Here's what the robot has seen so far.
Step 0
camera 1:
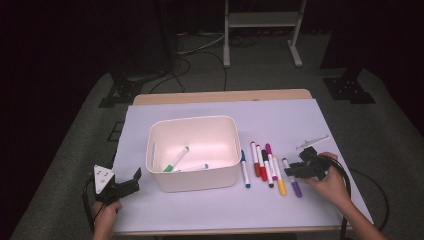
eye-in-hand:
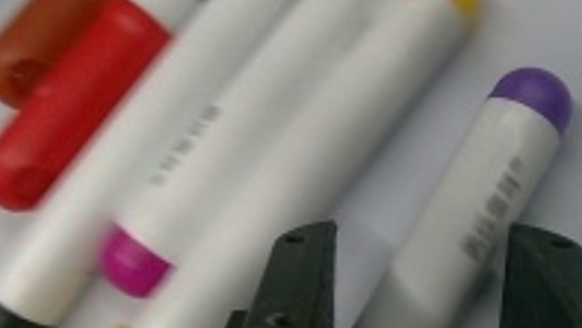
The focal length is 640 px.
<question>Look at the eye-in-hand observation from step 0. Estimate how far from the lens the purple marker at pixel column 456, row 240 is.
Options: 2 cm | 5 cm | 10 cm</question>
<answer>10 cm</answer>
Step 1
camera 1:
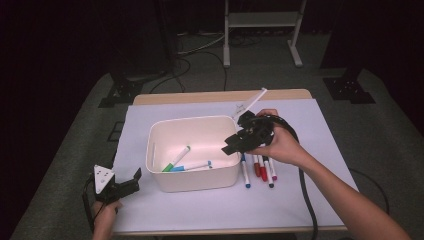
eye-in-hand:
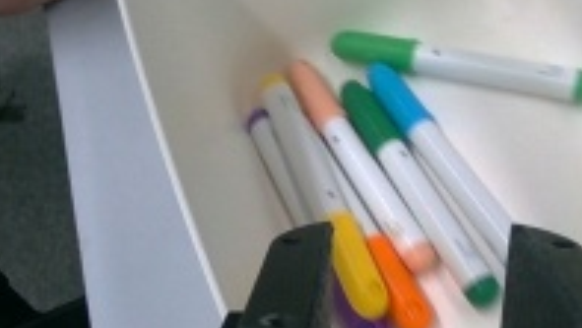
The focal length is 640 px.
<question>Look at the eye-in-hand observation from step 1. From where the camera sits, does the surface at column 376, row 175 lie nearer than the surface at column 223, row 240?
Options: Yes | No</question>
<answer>No</answer>
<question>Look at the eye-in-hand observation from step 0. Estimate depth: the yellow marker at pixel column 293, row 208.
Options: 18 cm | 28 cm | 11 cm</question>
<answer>11 cm</answer>
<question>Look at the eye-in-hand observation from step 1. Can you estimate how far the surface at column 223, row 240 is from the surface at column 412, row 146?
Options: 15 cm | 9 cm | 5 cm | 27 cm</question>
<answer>15 cm</answer>
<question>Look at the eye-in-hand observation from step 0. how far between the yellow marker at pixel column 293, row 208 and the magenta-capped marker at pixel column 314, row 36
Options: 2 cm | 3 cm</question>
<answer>3 cm</answer>
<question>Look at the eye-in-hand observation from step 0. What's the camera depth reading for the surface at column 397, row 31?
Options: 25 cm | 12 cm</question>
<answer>12 cm</answer>
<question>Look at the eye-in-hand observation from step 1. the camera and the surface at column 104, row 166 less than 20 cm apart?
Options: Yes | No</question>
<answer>No</answer>
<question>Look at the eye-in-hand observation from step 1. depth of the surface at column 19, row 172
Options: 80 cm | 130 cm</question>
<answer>130 cm</answer>
